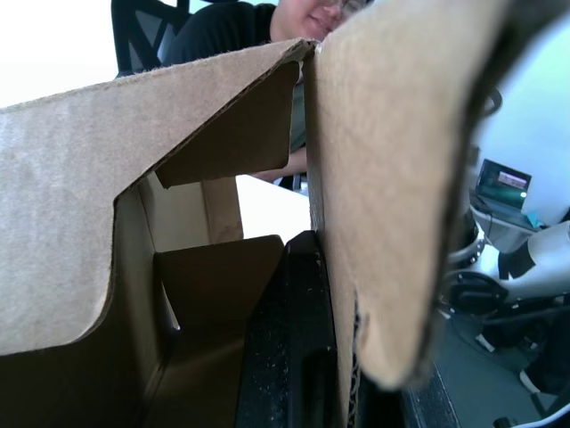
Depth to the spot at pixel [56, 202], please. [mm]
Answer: 50 mm
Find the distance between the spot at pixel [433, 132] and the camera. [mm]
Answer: 37 mm
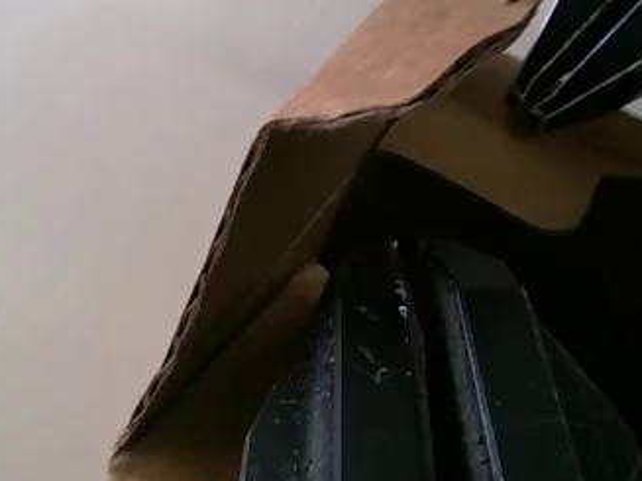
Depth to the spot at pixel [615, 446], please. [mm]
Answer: 62 mm
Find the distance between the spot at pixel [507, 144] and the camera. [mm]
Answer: 124 mm
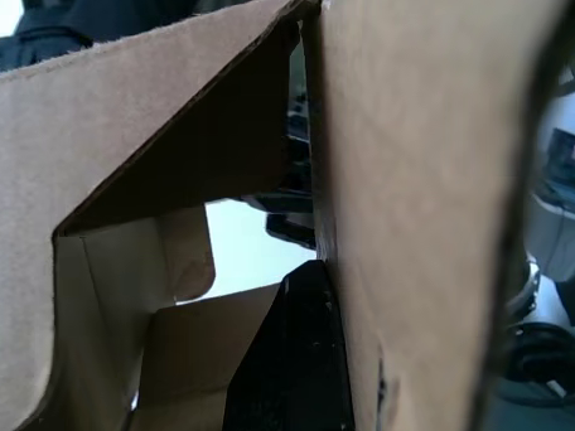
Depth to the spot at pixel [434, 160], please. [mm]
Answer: 43 mm
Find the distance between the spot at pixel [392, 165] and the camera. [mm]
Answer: 51 mm
